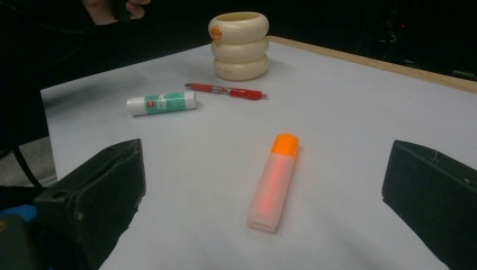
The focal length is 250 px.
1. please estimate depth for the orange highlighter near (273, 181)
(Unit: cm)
21.7
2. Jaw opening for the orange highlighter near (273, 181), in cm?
2.7
